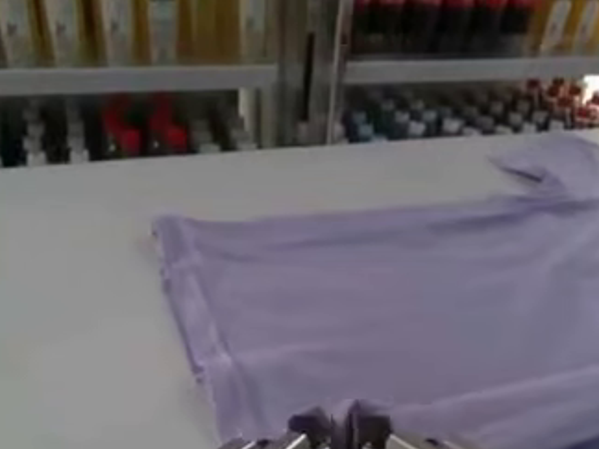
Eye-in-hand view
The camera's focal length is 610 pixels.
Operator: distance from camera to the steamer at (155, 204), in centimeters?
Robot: steamer not visible
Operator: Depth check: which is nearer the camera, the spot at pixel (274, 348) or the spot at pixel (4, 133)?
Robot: the spot at pixel (274, 348)
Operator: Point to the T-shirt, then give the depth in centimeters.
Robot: (544, 315), 38.6 centimetres
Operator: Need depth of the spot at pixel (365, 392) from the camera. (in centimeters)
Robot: around 31.2 centimetres
